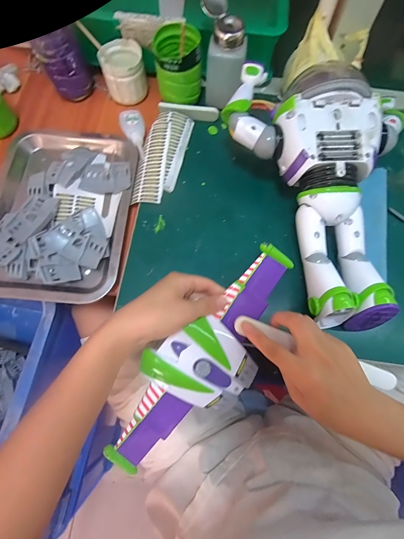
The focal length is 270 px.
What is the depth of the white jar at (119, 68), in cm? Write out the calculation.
Endpoints: (115, 39), (136, 104)
Physical span ≈ 10.9 cm
Span in the image = √((136 − 115)² + (104 − 39)²) = 68 px
Depth = focal length × physical span ÷ span in the image = 270 × 10.9 ÷ 68 = 43.3 cm
